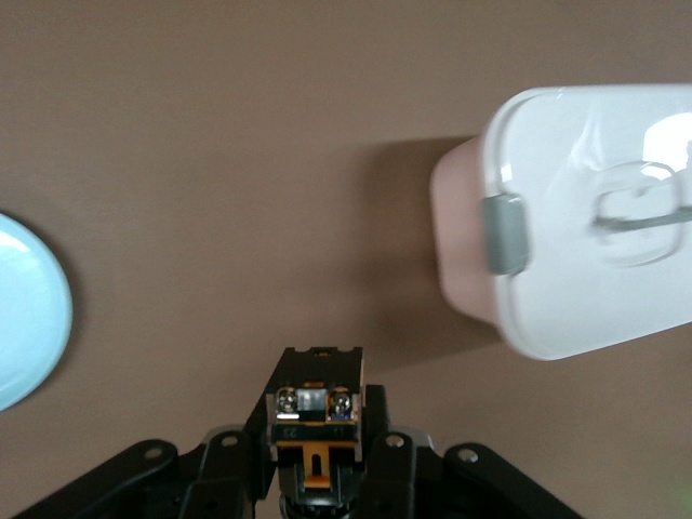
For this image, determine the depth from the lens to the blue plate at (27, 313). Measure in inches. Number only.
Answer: 14
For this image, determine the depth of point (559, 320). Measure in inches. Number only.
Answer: 14
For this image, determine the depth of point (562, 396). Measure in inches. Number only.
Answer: 22
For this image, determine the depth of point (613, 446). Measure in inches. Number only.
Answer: 24
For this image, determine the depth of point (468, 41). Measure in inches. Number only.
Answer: 19
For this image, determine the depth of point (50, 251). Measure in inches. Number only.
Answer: 14
